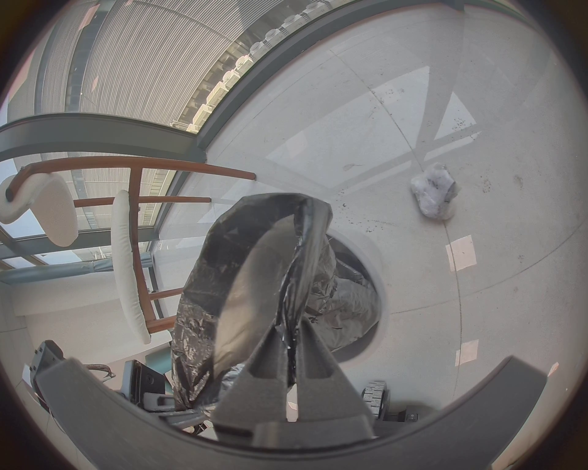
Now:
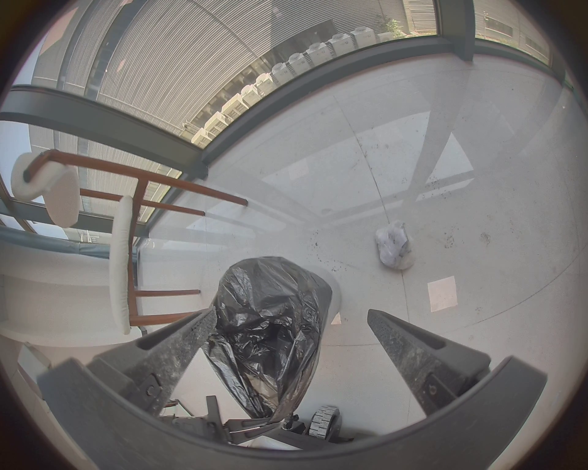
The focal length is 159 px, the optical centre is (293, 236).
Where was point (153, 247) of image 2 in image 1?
[167, 248]
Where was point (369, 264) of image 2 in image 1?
[407, 218]
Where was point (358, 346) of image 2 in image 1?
[405, 312]
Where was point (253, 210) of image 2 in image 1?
[264, 184]
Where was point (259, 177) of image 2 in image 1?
[264, 146]
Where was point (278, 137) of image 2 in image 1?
[277, 101]
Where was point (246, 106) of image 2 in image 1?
[235, 78]
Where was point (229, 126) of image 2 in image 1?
[221, 103]
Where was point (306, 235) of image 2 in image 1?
[330, 197]
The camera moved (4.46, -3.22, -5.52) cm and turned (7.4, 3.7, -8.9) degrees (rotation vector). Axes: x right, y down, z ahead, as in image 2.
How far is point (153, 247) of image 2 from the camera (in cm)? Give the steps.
Same point in image 1: (167, 248)
Lens distortion: too large to triangulate
Depth by eye: about 131.2 cm
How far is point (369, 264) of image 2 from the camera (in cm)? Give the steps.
Same point in image 1: (407, 218)
Lens distortion: too large to triangulate
Depth by eye: about 39.1 cm
